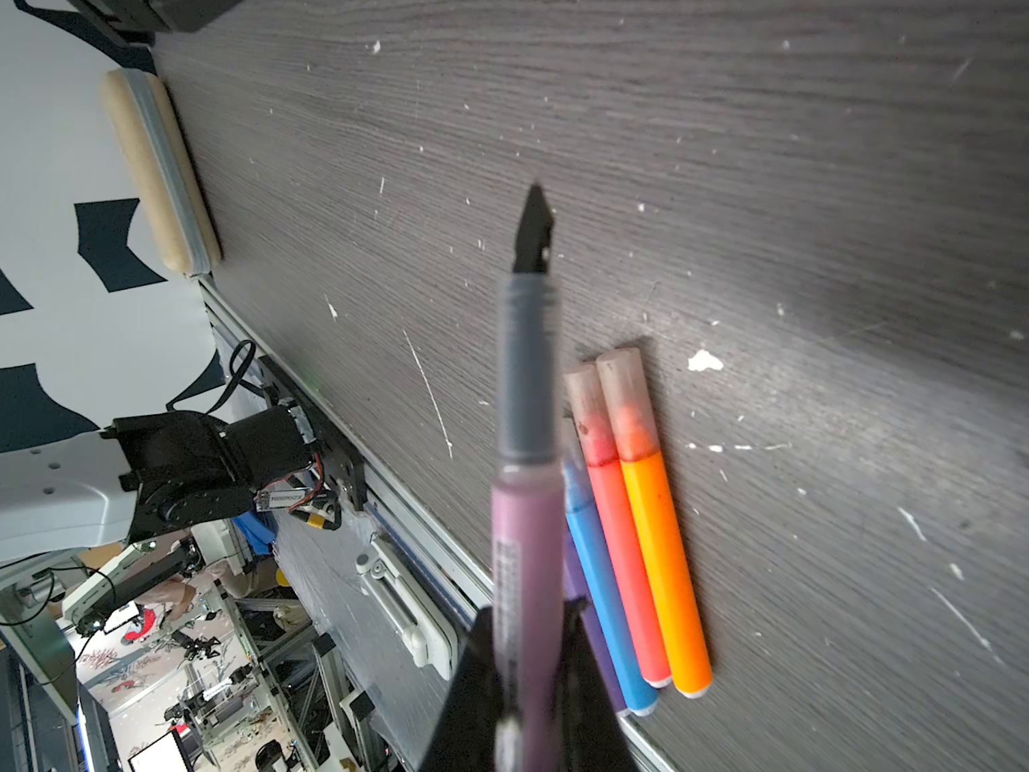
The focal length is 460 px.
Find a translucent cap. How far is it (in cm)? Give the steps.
Location: (620, 369)
Edge pixels: (615, 349), (642, 458)
Size in pixels = √((642 - 615)² + (458 - 349)²) = 112 px
Actual size ≈ 3.7 cm
Distance from the camera = focal length × actual size / size in pixels = 460 × 3.7 / 112 = 15.2 cm
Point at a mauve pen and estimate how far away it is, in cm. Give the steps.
Location: (516, 596)
Edge pixels: (495, 478), (563, 478)
Size in pixels = 563 - 495 = 68 px
Actual size ≈ 1.0 cm
Distance from the camera = focal length × actual size / size in pixels = 460 × 1.0 / 68 = 6.8 cm
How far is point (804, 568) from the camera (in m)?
0.14
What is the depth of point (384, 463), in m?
0.36
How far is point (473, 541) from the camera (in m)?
0.30
